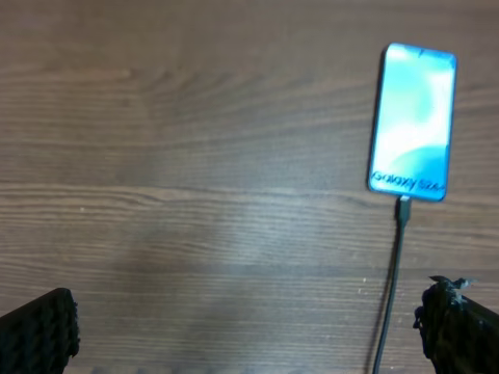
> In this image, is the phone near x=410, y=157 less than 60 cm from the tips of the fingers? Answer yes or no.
Yes
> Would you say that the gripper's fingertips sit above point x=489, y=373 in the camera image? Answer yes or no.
Yes
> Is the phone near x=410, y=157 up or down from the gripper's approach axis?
Down
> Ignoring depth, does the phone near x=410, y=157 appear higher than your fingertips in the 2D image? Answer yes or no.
Yes
